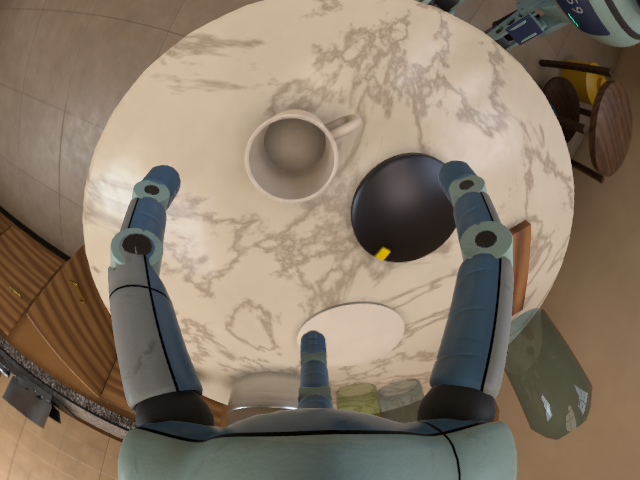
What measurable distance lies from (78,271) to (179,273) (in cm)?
88.1

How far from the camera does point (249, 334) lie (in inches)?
20.37

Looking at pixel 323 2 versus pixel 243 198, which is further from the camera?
pixel 243 198

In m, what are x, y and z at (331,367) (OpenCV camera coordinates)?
(0.030, 0.329, 0.610)

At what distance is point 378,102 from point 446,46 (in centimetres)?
12.9

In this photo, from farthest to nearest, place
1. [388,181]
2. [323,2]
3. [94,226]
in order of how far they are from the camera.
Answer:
[94,226]
[388,181]
[323,2]

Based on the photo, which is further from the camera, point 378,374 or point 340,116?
point 378,374

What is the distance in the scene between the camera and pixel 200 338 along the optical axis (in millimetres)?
526

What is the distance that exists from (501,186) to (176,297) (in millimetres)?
633

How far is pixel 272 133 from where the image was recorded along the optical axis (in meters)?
0.30

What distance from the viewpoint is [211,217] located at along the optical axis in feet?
1.19

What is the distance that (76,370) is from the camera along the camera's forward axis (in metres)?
0.68

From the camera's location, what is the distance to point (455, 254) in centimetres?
42.6

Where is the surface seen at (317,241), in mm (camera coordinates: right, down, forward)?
(-4, 2, 395)

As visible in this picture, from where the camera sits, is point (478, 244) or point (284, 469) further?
point (478, 244)

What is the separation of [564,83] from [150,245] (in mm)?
1633

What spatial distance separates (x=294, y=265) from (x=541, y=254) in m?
0.56

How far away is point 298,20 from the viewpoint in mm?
225

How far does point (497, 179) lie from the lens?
34.7 centimetres

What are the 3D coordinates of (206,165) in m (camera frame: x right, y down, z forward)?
(-0.154, -0.101, 0.318)

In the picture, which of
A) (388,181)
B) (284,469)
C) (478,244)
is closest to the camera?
(284,469)

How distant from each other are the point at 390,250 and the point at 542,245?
0.40 metres

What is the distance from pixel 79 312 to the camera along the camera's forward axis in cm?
76.7
